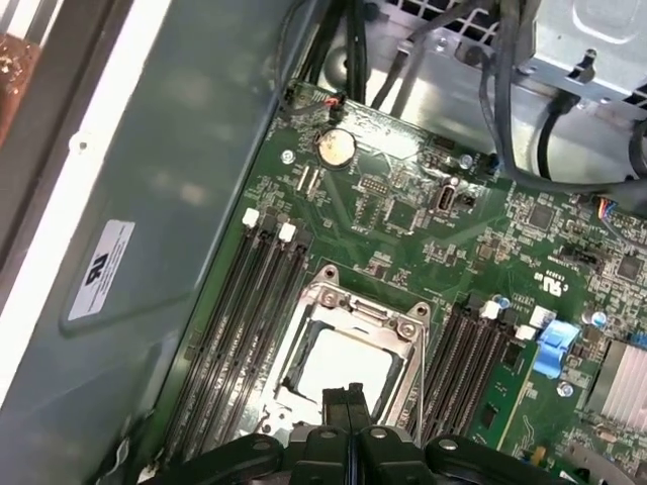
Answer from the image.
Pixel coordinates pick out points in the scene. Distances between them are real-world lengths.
est. distance pixel 482,247 to pixel 144,121: 18.4 cm
depth at pixel 85,268: 10.6 cm
pixel 370,137 depth: 22.7 cm
foreground pick, pixel 412,159 vs pixel 334,398: pixel 334,398
depth reading for pixel 87,190: 7.7 cm
pixel 482,247 camera depth: 22.4 cm
pixel 144,121 depth from viewpoint: 10.6 cm
spatial distance pixel 85,268 to pixel 87,190: 3.8 cm
